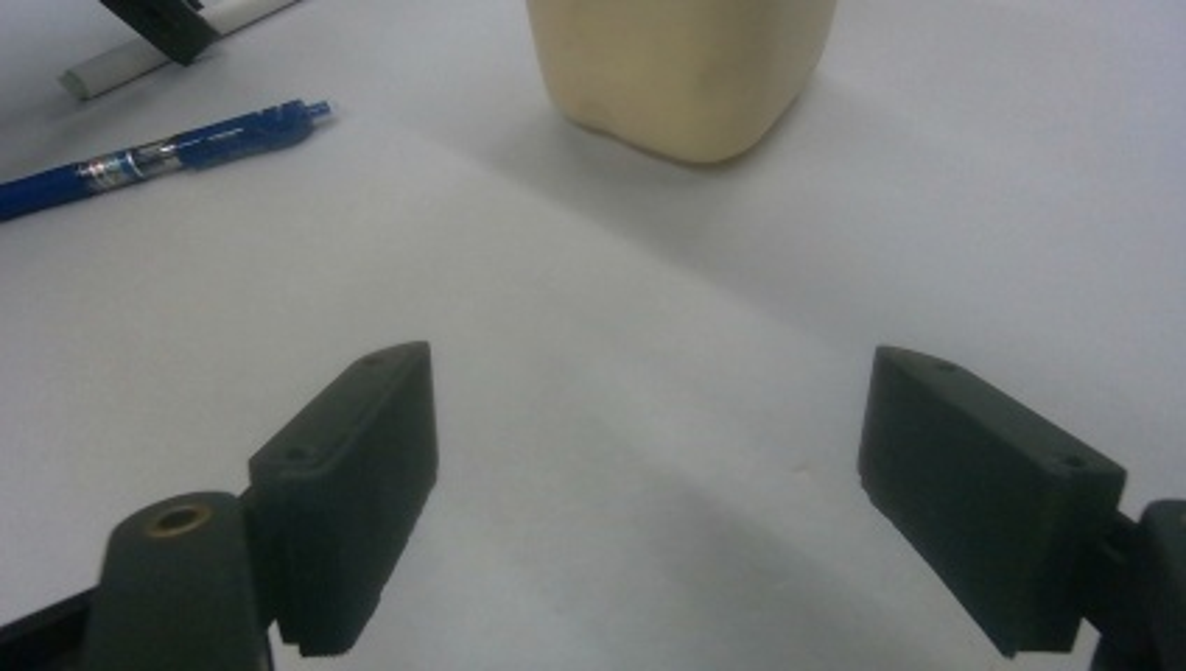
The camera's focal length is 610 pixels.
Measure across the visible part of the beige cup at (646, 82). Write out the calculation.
True size ≈ 8.9 cm
Opposite edges: (544, 82), (806, 82)
Size in the image = 806 - 544 = 262 px
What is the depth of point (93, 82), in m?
0.264
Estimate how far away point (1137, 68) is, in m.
0.217
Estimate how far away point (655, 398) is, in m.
0.162
